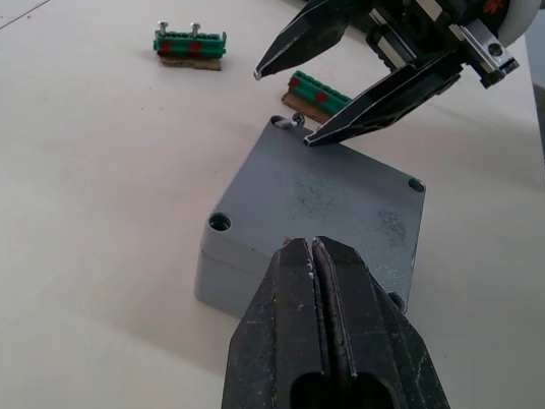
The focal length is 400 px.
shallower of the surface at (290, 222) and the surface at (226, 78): surface at (290, 222)
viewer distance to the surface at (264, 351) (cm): 6.2
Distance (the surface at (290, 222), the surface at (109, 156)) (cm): 12.1
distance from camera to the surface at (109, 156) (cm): 21.7
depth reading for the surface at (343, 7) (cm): 18.2
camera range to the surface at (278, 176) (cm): 15.9
